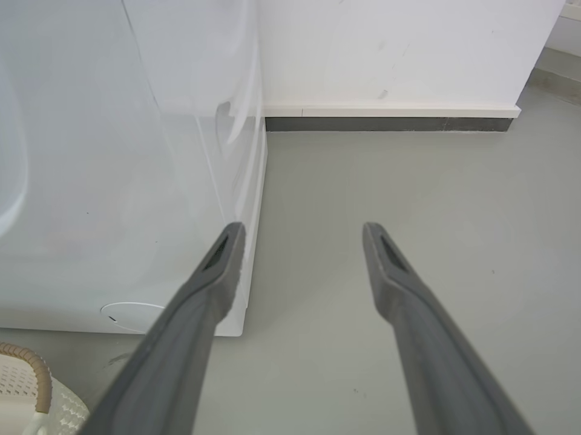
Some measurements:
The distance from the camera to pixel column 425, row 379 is 2.5 inches.
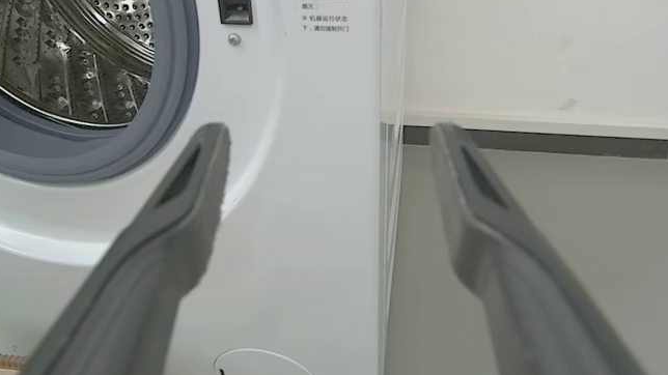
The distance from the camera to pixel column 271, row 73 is 13.6 inches.
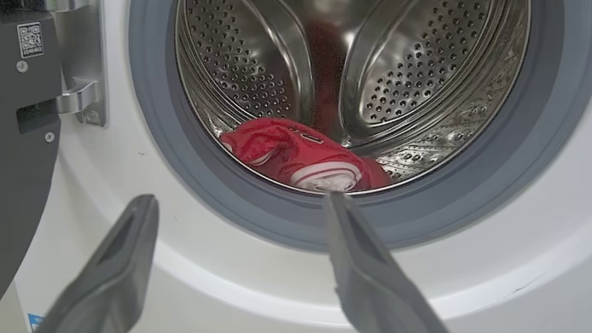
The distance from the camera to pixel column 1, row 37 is 9.2 inches.
